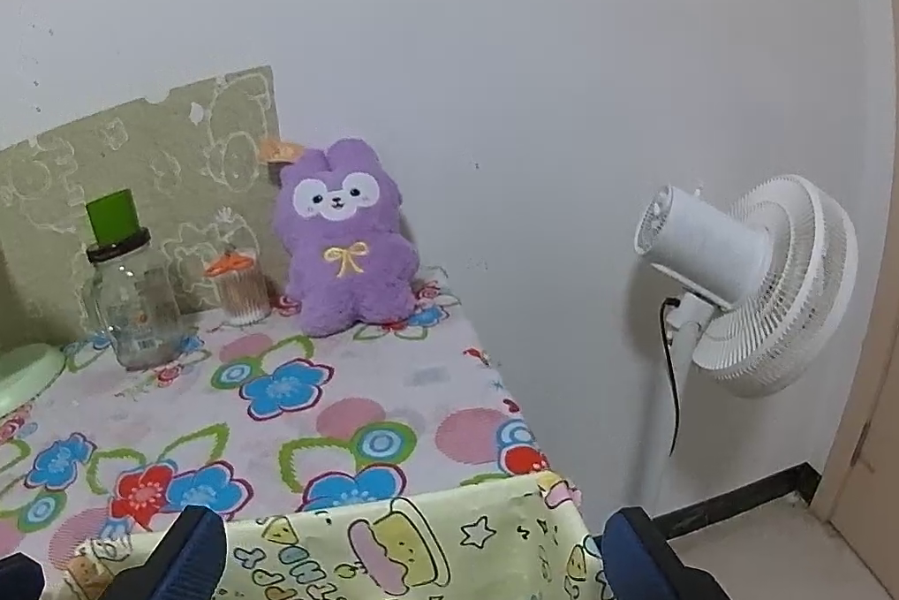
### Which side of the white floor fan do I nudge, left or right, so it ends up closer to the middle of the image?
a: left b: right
b

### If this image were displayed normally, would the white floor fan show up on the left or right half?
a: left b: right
b

